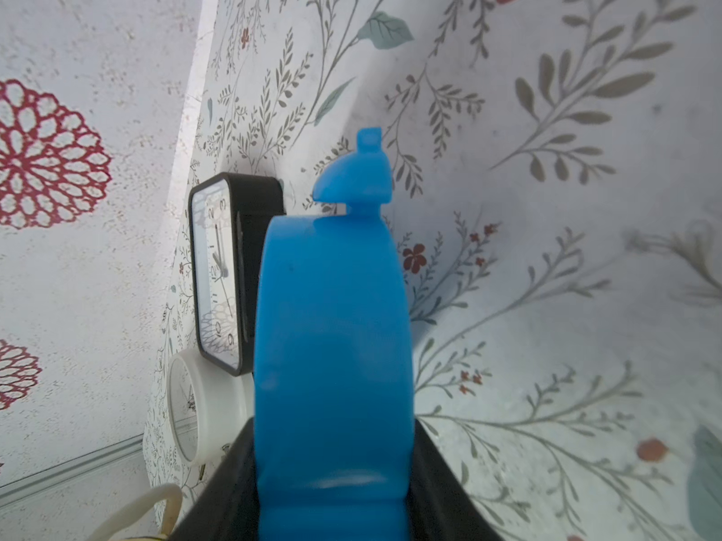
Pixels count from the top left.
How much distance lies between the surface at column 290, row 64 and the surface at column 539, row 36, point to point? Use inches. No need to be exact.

roughly 7 in

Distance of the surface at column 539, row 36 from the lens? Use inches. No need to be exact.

Depth: 5 in.

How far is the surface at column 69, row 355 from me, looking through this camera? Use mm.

497 mm.

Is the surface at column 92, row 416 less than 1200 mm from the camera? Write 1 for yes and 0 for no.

1

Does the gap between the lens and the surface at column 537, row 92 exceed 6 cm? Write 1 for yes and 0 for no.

1

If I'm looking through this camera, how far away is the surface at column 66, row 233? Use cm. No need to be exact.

Roughly 38 cm from the viewpoint.

